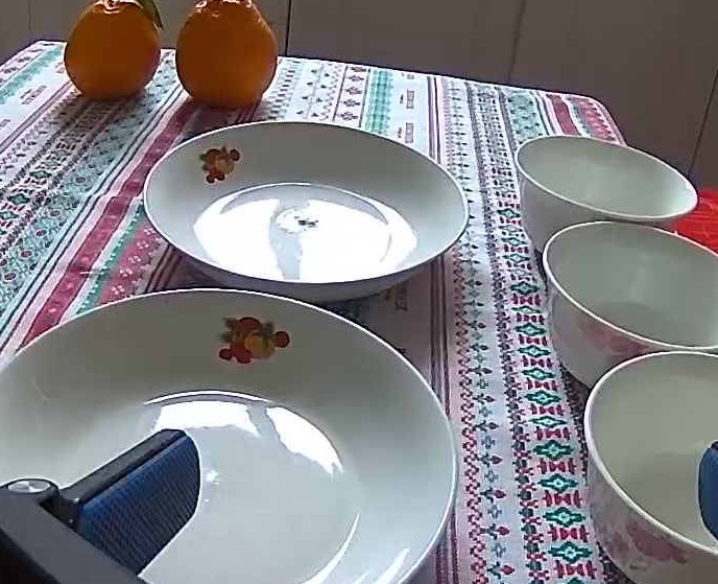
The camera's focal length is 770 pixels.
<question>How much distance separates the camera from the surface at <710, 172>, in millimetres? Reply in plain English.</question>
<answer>The camera is separated from the surface at <710, 172> by 1277 mm.</answer>
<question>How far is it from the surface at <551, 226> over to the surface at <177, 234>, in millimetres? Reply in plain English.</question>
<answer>Going straight from the surface at <551, 226> to the surface at <177, 234> covers 204 mm.</answer>
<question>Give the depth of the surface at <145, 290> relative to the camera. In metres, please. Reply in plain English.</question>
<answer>Seen from the camera, the surface at <145, 290> lies at a depth of 0.394 m.</answer>
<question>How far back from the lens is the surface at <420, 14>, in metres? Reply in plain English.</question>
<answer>The z-distance from the camera to the surface at <420, 14> is 1.206 m.</answer>
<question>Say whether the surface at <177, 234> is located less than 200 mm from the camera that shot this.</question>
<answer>no</answer>
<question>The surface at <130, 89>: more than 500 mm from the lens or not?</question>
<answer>yes</answer>
